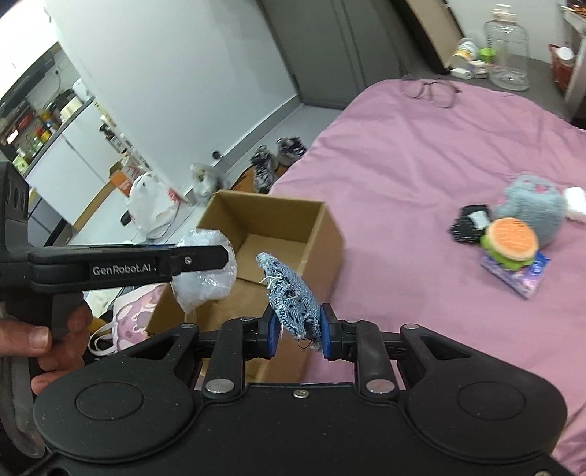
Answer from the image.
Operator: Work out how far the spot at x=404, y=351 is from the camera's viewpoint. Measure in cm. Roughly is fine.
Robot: It's 8 cm away.
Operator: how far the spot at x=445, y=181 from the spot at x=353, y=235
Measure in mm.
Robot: Around 158 mm.
